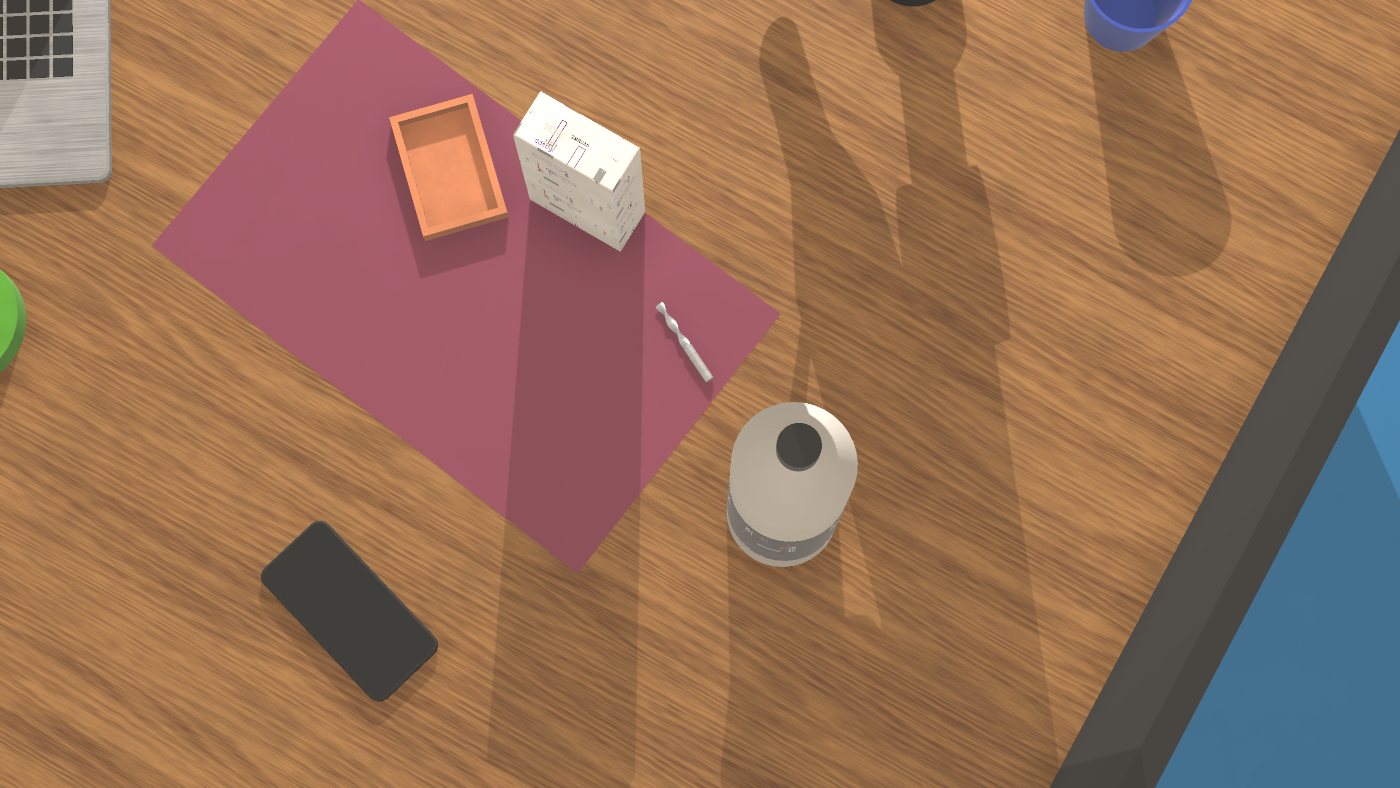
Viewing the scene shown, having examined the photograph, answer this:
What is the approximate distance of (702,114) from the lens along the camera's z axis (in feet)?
6.17

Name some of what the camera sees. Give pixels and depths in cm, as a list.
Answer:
- bottle [789, 483]: 154.5 cm

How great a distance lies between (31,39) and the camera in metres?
1.88

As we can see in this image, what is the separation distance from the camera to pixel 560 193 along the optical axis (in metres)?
1.79

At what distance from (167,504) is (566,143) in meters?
0.44

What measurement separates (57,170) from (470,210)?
0.34m

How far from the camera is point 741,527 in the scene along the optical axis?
5.599ft

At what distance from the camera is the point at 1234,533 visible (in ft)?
5.15

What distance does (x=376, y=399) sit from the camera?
1.84m

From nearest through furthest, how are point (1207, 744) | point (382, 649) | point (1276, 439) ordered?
point (1276, 439) → point (382, 649) → point (1207, 744)

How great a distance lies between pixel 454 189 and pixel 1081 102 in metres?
0.52

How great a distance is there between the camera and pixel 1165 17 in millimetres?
1866

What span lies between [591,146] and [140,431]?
17.52 inches

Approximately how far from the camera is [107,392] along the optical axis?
6.027 feet

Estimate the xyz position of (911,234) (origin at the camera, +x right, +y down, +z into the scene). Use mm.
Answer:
(172, -129, 1863)

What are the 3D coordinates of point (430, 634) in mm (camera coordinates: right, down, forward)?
(-210, 188, 1793)

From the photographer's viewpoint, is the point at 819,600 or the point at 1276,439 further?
the point at 819,600

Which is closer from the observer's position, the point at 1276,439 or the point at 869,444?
the point at 1276,439
